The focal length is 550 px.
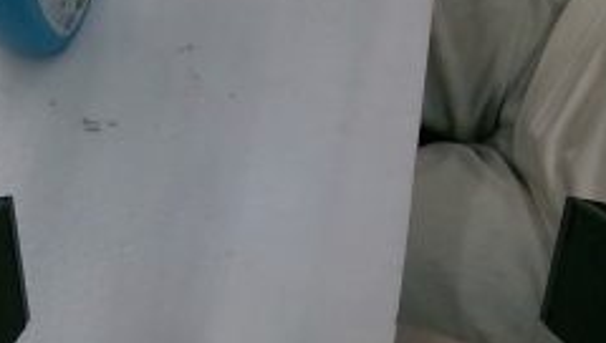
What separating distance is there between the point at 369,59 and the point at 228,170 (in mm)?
90

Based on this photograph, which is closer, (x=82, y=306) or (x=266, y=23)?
(x=82, y=306)

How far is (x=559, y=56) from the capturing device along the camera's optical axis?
0.414m

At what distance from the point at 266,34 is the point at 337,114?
5.2 cm

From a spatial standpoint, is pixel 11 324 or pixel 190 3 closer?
pixel 11 324

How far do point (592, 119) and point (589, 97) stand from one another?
0.052 feet

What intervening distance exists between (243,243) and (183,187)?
0.040 metres

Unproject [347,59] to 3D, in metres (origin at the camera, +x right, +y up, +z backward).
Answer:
(0.021, 0.055, -0.280)

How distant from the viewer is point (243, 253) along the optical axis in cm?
26.3

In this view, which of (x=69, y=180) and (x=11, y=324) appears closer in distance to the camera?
(x=11, y=324)

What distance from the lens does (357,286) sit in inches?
10.81

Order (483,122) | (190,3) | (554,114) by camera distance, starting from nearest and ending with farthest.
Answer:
(190,3)
(554,114)
(483,122)

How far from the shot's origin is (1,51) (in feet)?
0.794

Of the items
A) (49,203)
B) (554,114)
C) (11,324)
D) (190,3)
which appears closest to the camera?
(11,324)

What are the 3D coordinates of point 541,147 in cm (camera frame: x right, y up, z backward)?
(16.3, 1.6, -40.2)

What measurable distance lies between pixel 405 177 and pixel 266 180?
0.231 ft

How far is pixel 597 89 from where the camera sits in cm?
39.6

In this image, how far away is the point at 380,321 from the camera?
27.6 cm

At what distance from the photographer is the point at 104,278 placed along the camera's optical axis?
24.7cm

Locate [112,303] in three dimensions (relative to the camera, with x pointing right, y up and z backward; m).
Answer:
(-0.090, -0.063, -0.247)

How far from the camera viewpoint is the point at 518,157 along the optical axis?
1.389 feet

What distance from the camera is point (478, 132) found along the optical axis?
1.550 ft

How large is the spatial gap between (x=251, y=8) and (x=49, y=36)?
97 millimetres
